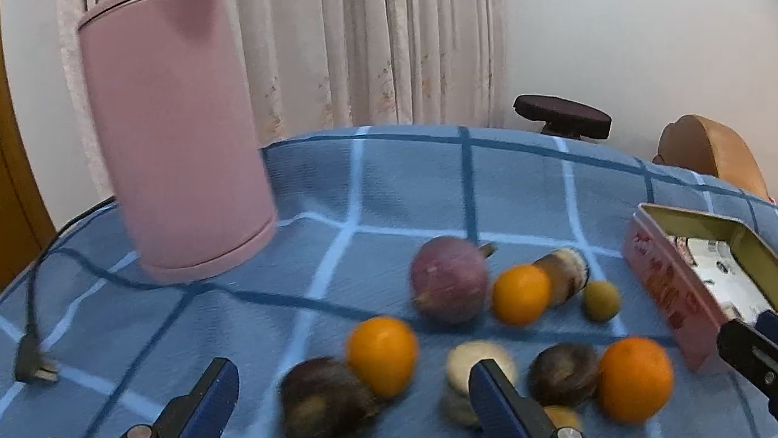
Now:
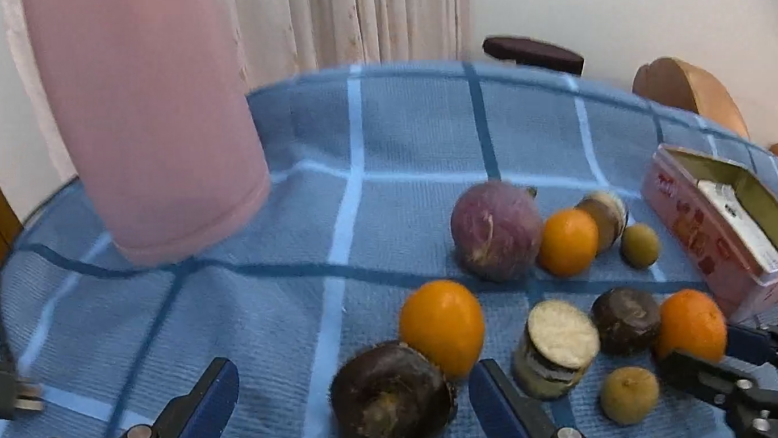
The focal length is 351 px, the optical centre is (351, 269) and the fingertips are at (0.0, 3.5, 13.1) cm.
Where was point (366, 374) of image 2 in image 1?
[300, 381]
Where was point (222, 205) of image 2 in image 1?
[232, 241]
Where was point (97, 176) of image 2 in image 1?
[131, 203]
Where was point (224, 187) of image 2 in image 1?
[235, 226]
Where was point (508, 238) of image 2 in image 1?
[449, 287]
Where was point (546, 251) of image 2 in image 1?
[497, 302]
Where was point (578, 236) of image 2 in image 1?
[530, 289]
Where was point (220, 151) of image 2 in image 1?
[232, 197]
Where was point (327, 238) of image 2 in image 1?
[310, 276]
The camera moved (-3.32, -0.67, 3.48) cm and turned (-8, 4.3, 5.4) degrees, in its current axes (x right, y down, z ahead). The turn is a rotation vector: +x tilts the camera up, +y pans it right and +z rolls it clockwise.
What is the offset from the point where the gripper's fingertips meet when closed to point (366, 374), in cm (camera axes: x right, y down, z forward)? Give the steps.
Match in image 1: (300, 381)
Lens distortion: small
With the camera's turn undone = (300, 381) rotated by (8, -4.3, -5.4) degrees = (283, 335)
Disparity in x = 283 - 366 = -83 px
Pixels from centre = 283 - 351 = -68 px
Depth = (focal length * move right - pixels from centre * move ahead) / disparity = (351 * (-3.32) - (-68) * 3.48) / (-83) = (-1165.32 - (-236.64)) / (-83) = -928.68 / (-83) = 11.2 cm
Right of the camera ~ 0.5 cm
Down from the camera ~ 3.5 cm
Offset = (right, down, depth) - fingertips = (0.5, 3.5, 11.2) - (0.0, 3.5, 13.1) = (0.5, 0.0, -1.9) cm
Would the fingertips close on that exact spot? yes
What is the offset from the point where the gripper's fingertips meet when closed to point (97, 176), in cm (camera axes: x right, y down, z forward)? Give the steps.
Match in image 1: (131, 203)
Lens distortion: too large to triangulate
Depth ~ 16.7 cm
Right of the camera ~ -15.5 cm
Down from the camera ~ -5.7 cm
Offset = (right, down, depth) - fingertips = (-15.5, -5.7, 16.7) - (0.0, 3.5, 13.1) = (-15.5, -9.2, 3.6) cm
Would the fingertips close on that exact spot? no
